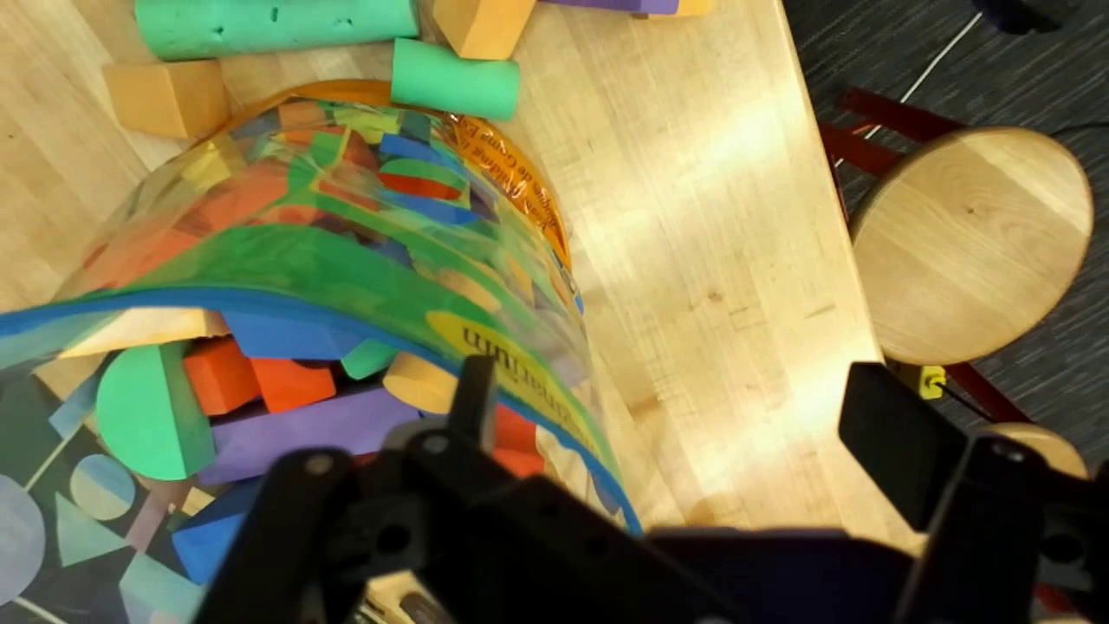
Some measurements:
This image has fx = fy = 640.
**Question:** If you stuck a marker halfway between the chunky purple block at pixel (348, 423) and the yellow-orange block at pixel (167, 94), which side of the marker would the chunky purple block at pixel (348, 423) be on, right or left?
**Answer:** right

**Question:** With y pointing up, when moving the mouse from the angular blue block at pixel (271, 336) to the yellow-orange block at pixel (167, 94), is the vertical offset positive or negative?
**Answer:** positive

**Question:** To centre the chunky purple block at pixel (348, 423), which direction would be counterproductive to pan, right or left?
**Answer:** right

